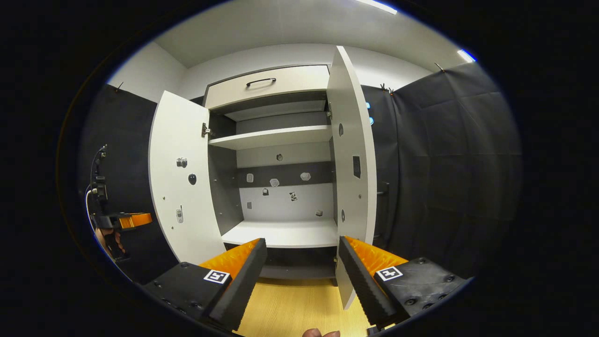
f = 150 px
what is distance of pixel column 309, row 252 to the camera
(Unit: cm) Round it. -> 67 centimeters
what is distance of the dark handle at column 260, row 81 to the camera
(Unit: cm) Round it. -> 43 centimeters
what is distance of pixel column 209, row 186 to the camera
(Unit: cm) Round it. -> 45 centimeters
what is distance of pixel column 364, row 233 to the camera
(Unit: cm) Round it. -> 21 centimeters
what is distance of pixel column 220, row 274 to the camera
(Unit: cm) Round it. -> 6 centimeters
